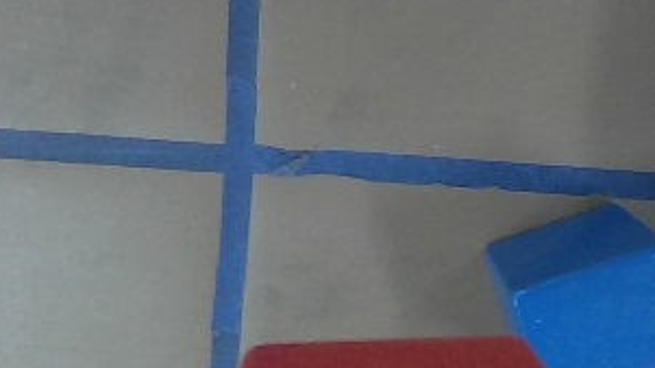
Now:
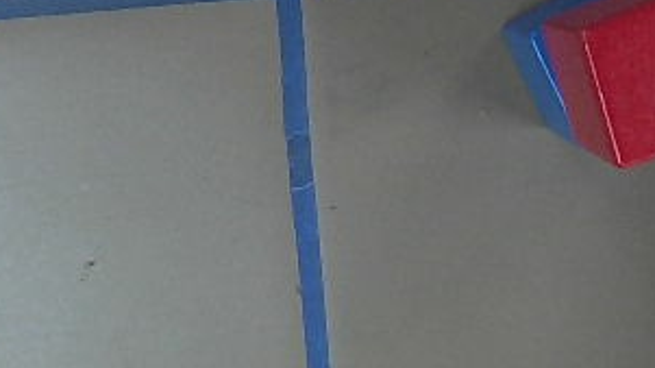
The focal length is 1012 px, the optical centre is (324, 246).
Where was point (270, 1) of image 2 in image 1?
[217, 177]
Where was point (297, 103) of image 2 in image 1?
[230, 296]
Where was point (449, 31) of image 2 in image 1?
[422, 243]
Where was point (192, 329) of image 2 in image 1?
out of view
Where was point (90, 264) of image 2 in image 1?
out of view
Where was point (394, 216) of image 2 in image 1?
out of view
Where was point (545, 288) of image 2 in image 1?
out of view
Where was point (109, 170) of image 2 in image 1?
out of view
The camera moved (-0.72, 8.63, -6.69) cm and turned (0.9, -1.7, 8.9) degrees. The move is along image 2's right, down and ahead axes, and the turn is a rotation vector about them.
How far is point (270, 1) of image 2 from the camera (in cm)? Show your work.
Match in image 1: (217, 177)
Lens distortion: small
Corrected for the turn = (217, 177) rotated by (-0.9, 1.7, -8.9) degrees = (239, 208)
Parallax in y = 208 − 1 = 207 px
Pixels from centre = 208 − 246 = -38 px
Depth = (focal length × move down − pixels from centre × move ahead) ÷ parallax = (1012 × 8.63 − (-38) × (-6.69)) ÷ 207 = (8733.56 − 254.22) ÷ 207 = 8479.34 ÷ 207 = 41.0 cm
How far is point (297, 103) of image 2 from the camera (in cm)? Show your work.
Match in image 1: (230, 296)
Lens distortion: small
Corrected for the turn = (230, 296) rotated by (-0.9, 1.7, -8.9) degrees = (270, 323)
Parallax in y = 323 − 103 = 220 px
Pixels from centre = 323 − 246 = 77 px
Depth = (focal length × move down − pixels from centre × move ahead) ÷ parallax = (1012 × 8.63 − 77 × (-6.69)) ÷ 220 = (8733.56 − (-515.13)) ÷ 220 = 9248.69 ÷ 220 = 42.0 cm
